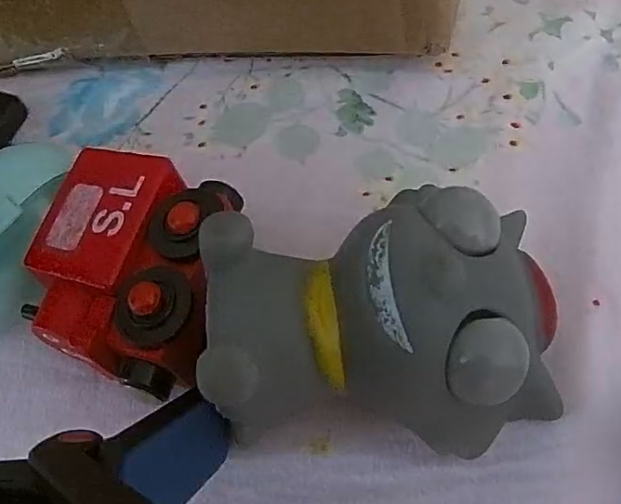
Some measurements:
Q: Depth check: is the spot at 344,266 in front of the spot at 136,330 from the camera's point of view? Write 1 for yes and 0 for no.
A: 1
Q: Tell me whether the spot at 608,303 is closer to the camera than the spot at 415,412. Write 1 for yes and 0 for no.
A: 0
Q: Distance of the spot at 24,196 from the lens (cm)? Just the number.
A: 17.3
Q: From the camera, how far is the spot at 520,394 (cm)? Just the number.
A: 12.1
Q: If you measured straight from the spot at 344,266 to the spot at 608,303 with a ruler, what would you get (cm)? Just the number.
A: 7.4
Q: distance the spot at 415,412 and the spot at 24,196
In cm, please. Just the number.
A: 11.7
